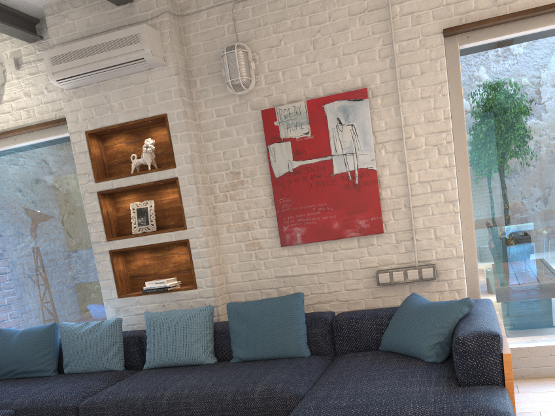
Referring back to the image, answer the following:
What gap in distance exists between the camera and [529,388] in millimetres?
3497

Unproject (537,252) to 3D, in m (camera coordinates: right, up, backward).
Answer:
(1.72, -0.29, -3.74)

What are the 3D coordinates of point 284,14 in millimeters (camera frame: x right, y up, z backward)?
(49, 1266, -4151)

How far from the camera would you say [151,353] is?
3.81 meters

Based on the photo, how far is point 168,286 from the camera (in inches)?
167

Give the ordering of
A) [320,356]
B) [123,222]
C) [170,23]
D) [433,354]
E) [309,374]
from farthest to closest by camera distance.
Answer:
[123,222]
[170,23]
[320,356]
[309,374]
[433,354]

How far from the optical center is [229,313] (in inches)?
147

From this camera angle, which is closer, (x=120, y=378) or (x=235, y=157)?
(x=120, y=378)

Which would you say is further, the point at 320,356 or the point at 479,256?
the point at 479,256

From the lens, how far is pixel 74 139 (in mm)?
4482

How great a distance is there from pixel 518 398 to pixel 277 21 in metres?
2.94

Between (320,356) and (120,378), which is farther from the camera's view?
(120,378)

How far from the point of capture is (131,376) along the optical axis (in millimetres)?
3689

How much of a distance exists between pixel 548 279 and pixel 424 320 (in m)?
1.16

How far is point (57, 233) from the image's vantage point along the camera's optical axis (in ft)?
16.0

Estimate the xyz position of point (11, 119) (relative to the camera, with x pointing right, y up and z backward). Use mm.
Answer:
(-2118, 683, -4863)

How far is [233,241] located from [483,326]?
2.12 meters

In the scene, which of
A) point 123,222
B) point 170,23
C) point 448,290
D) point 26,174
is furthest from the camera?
point 26,174

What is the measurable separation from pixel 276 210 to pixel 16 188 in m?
2.34

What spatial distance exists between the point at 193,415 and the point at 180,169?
1851 mm

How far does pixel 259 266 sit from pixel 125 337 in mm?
1112

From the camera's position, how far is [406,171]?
3.88 meters

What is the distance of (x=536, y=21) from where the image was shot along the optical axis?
370 centimetres
